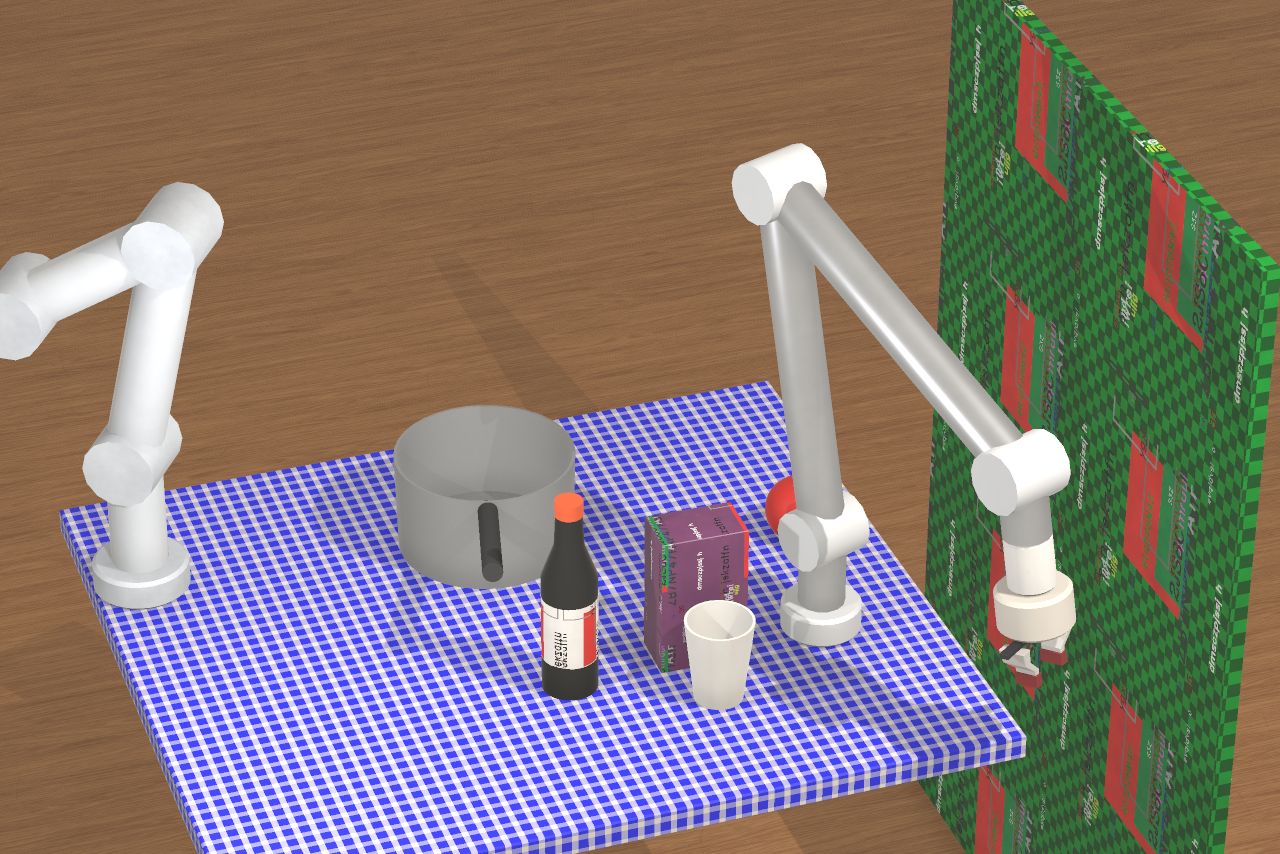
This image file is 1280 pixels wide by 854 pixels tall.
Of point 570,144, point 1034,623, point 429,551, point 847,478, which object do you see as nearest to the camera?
point 1034,623

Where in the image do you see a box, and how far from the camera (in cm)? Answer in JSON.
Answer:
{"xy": [690, 573], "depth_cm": 430.2}

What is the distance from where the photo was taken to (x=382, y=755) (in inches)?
166.70

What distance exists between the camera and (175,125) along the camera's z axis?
679.4 centimetres

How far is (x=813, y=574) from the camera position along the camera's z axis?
14.343 ft

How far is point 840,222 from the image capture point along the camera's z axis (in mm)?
4175

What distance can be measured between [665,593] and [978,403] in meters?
0.44

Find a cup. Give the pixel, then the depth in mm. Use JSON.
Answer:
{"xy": [719, 651], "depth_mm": 4252}

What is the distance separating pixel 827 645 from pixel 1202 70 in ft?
9.23

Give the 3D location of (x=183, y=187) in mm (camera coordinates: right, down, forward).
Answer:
(-473, -248, 4255)

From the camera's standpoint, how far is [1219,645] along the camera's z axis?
4304 mm

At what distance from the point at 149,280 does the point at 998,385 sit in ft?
3.52

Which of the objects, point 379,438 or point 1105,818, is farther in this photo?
point 379,438

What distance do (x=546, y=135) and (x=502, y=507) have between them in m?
2.40

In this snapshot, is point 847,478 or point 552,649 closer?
point 552,649

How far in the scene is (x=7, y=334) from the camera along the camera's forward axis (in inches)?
167.57

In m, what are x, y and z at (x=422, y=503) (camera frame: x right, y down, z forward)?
(-0.236, 0.083, 4.460)

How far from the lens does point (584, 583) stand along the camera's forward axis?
424.7cm

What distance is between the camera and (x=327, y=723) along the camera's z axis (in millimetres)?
4281
